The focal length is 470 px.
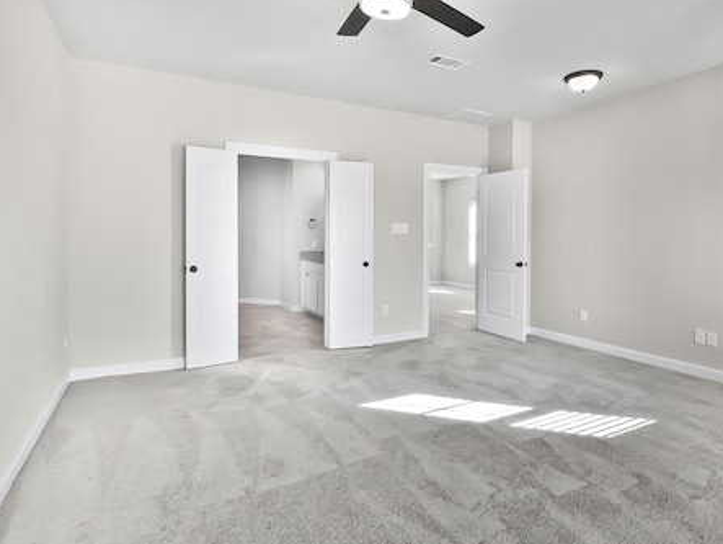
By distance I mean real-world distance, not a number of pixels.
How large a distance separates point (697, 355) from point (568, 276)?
1.66 metres

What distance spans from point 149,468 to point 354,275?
3.10m

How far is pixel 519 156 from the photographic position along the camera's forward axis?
5757 millimetres

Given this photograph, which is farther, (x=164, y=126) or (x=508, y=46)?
(x=164, y=126)

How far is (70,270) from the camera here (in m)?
4.24

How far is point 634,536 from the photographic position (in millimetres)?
1752

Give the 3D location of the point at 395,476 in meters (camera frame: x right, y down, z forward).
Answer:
(0.18, 1.02, 2.34)

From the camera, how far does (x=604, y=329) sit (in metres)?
4.86

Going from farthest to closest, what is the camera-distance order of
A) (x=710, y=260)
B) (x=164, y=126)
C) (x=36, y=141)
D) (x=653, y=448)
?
(x=164, y=126)
(x=710, y=260)
(x=36, y=141)
(x=653, y=448)

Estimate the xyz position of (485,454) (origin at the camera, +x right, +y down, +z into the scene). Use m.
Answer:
(0.69, 1.01, 2.52)

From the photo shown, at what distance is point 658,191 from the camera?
14.1ft

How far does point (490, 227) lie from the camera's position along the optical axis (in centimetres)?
585

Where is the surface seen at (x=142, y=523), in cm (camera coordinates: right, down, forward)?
(-90, 105, 206)

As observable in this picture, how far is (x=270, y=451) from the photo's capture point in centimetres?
270

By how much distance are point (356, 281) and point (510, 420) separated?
269cm

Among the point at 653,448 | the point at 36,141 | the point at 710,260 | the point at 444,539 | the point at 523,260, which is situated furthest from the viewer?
the point at 523,260

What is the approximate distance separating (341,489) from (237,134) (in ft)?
12.1

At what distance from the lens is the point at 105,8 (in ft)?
11.0

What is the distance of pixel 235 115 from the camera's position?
4828 millimetres

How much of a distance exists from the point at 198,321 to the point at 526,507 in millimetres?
3442

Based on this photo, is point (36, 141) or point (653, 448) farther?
point (36, 141)

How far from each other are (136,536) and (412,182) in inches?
179

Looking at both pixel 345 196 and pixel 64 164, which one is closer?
pixel 64 164
